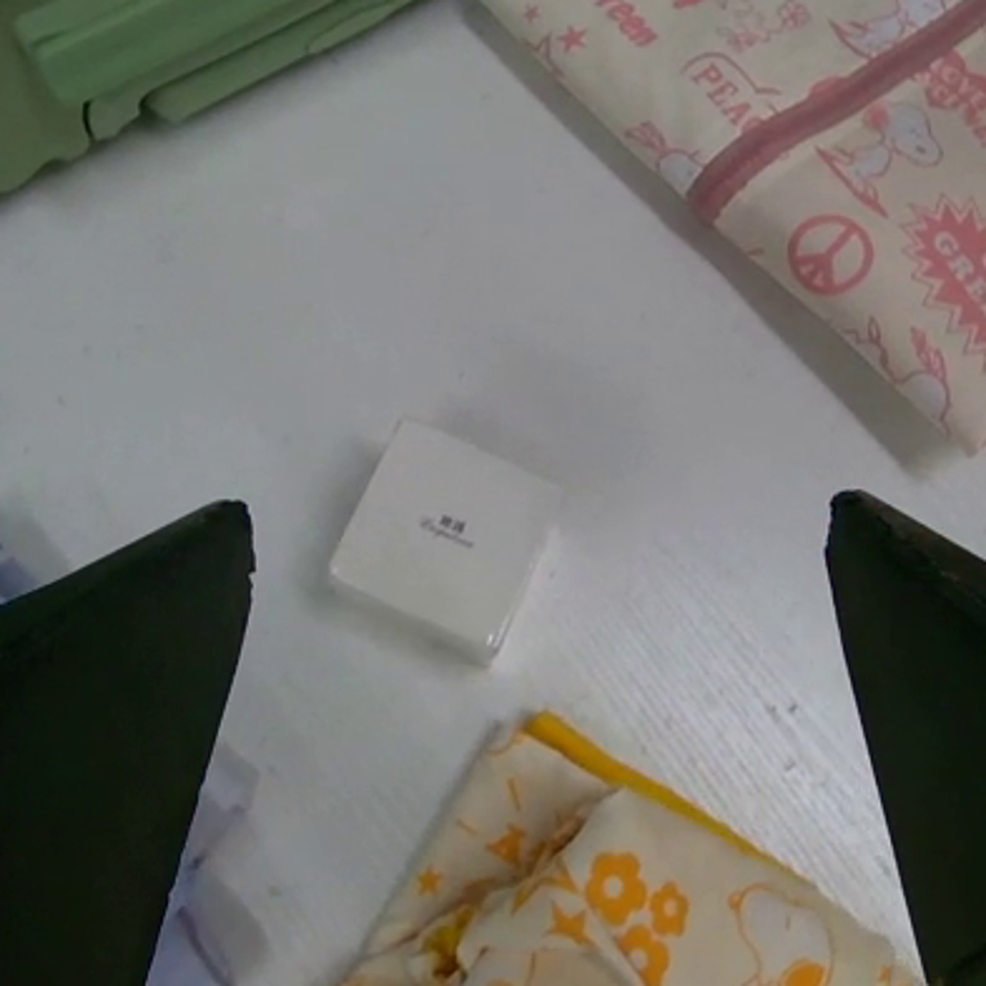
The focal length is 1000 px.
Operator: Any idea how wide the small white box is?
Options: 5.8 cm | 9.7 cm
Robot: 5.8 cm
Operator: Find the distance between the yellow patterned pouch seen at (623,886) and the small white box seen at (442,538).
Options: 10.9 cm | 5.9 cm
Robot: 10.9 cm
